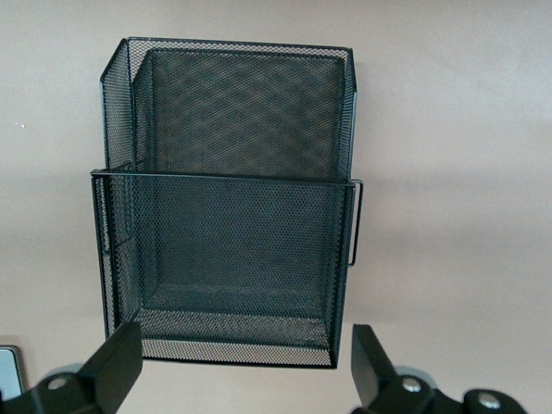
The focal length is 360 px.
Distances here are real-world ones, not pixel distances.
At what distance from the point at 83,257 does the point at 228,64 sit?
1.121ft

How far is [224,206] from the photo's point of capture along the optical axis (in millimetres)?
486

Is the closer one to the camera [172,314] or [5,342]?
[172,314]

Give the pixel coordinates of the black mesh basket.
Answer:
[224, 201]

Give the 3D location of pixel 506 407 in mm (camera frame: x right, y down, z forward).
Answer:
(61, 53, 95)

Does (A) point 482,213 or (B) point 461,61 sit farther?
(A) point 482,213

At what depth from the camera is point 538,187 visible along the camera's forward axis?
48.0 cm

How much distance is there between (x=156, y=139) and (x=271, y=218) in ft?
0.608

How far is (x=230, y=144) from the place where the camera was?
47.3cm

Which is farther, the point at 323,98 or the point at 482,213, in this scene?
the point at 482,213

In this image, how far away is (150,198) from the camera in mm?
474

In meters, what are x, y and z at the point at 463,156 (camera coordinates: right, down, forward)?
(0.248, -0.066, 0.472)

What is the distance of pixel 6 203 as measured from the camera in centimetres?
49.8

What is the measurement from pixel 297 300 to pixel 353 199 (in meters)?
0.221

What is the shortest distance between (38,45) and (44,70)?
0.030 m

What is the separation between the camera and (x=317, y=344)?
0.408 m

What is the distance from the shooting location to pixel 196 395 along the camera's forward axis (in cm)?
56.7

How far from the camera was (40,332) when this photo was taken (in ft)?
1.795
